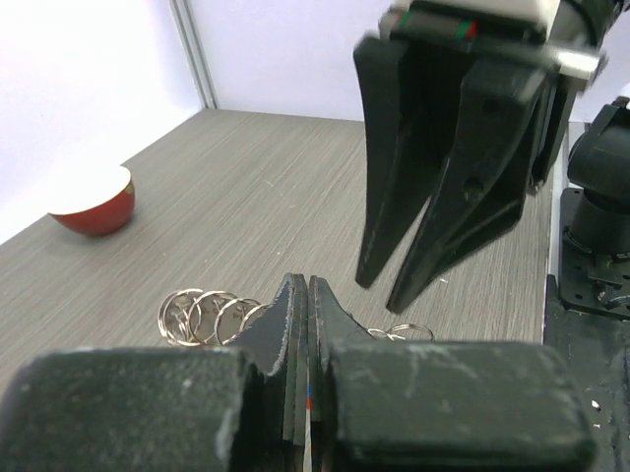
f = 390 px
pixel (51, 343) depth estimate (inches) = 16.0
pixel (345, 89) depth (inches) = 29.1
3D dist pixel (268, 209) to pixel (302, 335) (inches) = 18.2
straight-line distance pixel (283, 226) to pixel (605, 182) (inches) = 13.6
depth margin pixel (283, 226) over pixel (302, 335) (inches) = 16.6
